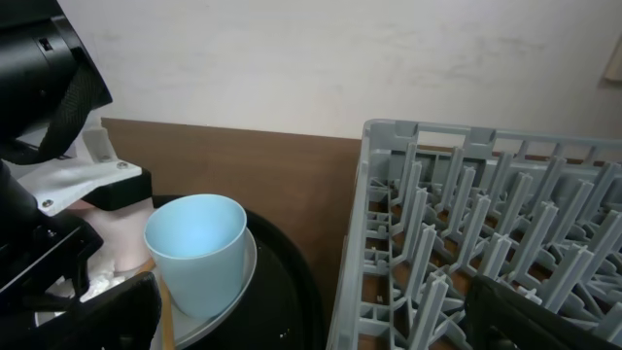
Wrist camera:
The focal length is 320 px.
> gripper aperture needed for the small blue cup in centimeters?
6.4 cm
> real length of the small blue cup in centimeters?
Best guess, 9.5 cm.
